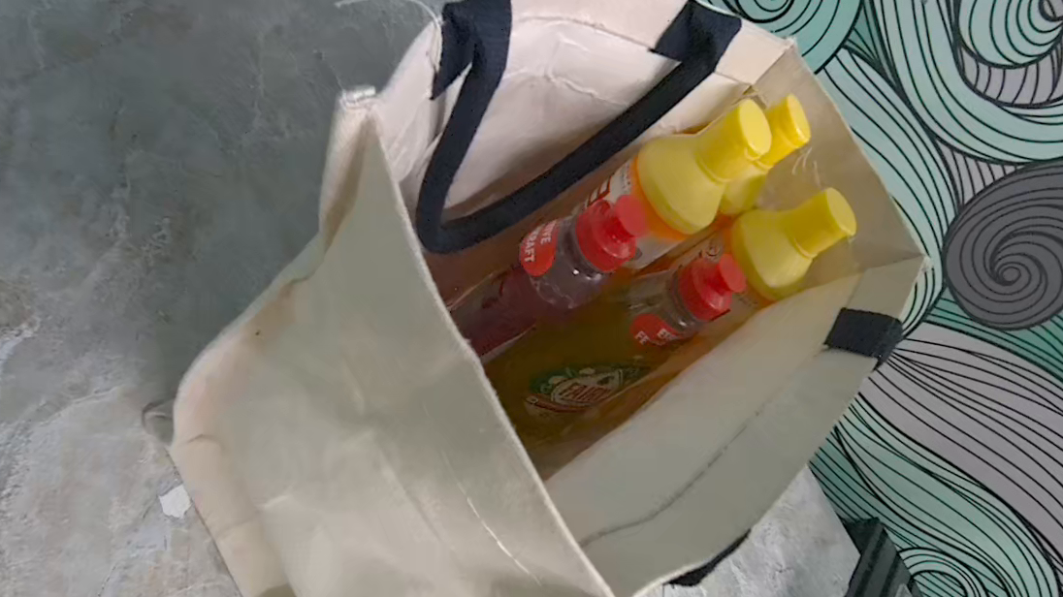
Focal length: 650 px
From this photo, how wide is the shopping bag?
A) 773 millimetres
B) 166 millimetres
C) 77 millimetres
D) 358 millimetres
B
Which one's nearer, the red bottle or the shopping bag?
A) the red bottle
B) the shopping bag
B
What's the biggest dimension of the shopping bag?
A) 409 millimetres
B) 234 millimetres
A
